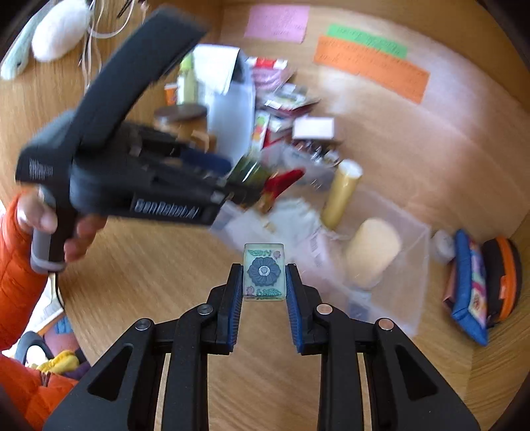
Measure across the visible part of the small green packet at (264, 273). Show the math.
True span ~ 3.4 cm
Opposite edges: (264, 243), (264, 299)
Apparent span = 299 - 243 = 56 px
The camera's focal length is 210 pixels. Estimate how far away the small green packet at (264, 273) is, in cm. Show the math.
Distance from the camera = focal length * true span / apparent span = 210 * 3.4 / 56 = 12.8 cm
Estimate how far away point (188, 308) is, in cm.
18.7
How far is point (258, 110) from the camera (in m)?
0.307
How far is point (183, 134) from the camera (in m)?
0.262
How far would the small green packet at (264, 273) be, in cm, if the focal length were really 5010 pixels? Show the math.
Distance from the camera = focal length * true span / apparent span = 5010 * 3.4 / 56 = 304.2 cm
